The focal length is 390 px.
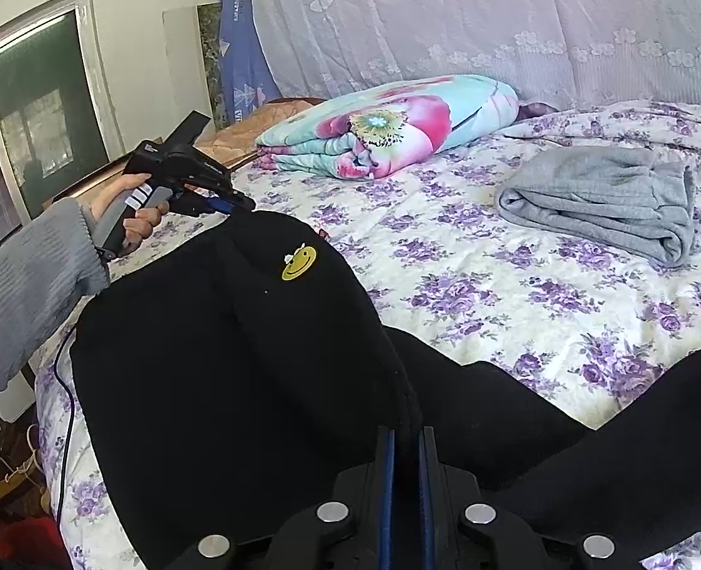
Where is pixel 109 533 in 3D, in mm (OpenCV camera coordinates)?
(-174, 156, 183)

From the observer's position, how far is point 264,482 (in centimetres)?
18.1

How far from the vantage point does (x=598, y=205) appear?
1.139ft

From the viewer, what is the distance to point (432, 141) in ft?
2.03

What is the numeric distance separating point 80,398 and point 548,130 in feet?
2.63

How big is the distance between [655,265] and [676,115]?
375mm

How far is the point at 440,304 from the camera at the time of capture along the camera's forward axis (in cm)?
32.2

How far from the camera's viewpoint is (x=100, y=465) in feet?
0.73

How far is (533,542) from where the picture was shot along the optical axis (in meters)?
0.05

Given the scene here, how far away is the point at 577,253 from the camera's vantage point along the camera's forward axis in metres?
0.34

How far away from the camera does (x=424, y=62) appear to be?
33.34 inches

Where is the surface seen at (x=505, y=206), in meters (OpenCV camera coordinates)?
(0.181, -0.099, 0.428)

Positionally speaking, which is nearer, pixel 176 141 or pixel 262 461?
pixel 262 461

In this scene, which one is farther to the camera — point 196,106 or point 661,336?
point 196,106

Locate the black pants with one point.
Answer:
(254,378)

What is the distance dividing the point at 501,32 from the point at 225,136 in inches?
28.29

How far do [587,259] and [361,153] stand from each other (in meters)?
0.38

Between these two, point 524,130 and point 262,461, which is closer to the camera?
point 262,461
